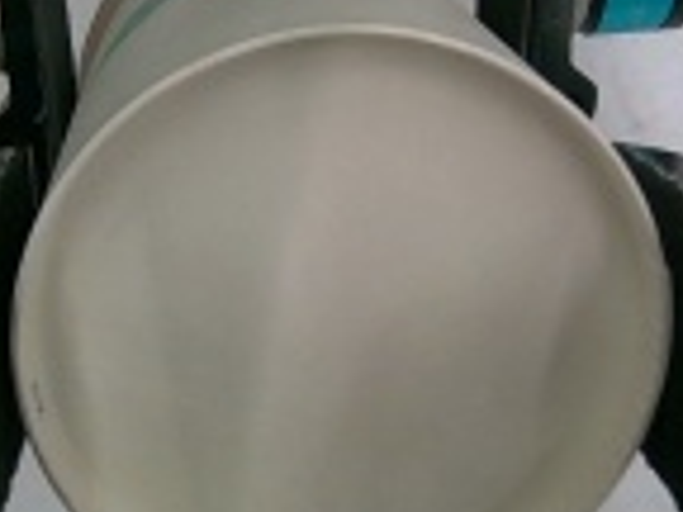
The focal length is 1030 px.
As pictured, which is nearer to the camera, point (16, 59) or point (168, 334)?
point (168, 334)

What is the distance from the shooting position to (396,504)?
3.64 inches

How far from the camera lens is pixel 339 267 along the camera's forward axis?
85 millimetres

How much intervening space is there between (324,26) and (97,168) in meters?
0.021

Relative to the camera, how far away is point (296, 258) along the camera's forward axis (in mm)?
84

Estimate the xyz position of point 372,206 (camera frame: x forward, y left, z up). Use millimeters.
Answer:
(83, -2, 4)

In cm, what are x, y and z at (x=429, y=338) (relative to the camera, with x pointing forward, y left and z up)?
(8.8, -0.7, -0.7)

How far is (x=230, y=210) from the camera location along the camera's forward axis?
0.082m

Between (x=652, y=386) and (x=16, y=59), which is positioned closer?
(x=652, y=386)

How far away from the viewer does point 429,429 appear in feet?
0.296

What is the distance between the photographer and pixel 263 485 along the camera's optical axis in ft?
0.298

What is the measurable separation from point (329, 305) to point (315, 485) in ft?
0.056

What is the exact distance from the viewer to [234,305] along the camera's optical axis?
85 millimetres

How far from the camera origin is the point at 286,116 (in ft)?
0.262

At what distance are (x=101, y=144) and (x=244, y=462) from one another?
31mm

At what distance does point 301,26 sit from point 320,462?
37 mm

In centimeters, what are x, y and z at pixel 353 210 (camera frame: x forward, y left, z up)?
(8.3, -0.1, 0.4)

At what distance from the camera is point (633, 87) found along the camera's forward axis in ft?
0.780
